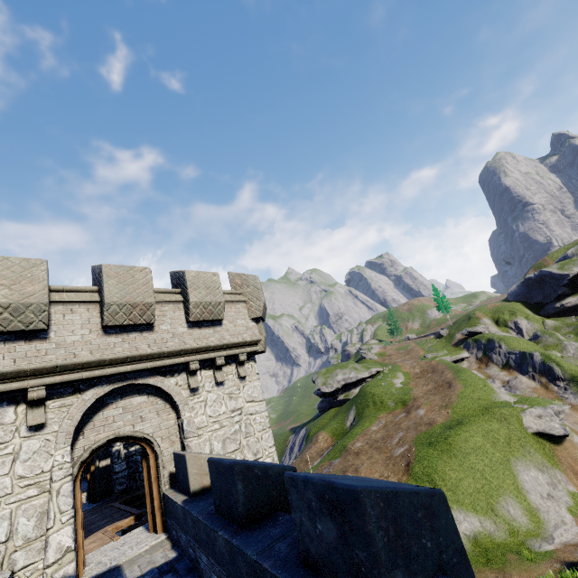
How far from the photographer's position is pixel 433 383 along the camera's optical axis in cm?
4131

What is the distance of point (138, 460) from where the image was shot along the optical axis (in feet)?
47.8

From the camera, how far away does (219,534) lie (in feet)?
15.6

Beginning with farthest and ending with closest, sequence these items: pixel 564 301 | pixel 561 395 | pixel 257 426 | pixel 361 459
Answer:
1. pixel 564 301
2. pixel 561 395
3. pixel 361 459
4. pixel 257 426

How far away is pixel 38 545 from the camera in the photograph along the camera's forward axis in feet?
20.4

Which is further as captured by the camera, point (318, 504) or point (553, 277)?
point (553, 277)

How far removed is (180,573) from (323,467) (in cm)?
3158

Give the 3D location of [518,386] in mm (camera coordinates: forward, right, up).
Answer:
(37375, 29725, -12556)

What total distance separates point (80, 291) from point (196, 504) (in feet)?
20.8

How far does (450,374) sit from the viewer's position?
4103 cm

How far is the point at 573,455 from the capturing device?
2467 cm

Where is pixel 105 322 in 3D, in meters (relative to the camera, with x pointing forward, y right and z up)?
(7.99, -5.08, -0.94)

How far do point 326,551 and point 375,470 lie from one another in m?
30.1

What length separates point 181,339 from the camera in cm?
959

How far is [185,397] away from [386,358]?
6006 centimetres

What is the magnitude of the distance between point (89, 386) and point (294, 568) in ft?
23.3

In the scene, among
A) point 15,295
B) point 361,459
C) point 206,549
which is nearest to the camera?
point 206,549

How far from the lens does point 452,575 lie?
2.86m

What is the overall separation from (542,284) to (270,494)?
237 feet

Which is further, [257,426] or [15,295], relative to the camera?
[257,426]

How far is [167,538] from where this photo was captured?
300 inches

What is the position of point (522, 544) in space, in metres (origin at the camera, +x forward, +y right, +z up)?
(19.86, 16.04, -17.53)

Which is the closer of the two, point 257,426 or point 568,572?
point 257,426
